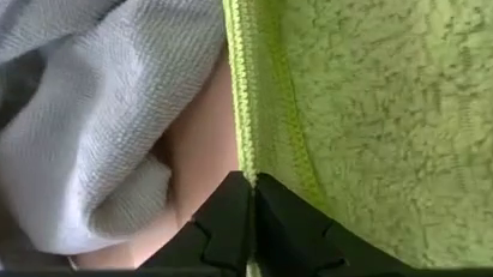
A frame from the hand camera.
TCP lateral offset to the grey microfiber towel at (97,34) (inches): left by 2.1
the cloth at (409,5) vertical offset from gripper line, gripper frame (inches): up by 2.0
camera depth of the cloth at (409,5) (inches): 3.7
left or right from the fingertips to the cloth at (409,5): right
the grey microfiber towel at (97,34) vertical misalignment, end effector frame (inches): up by 1.5
depth to the grey microfiber towel at (97,34) (inches): 5.6
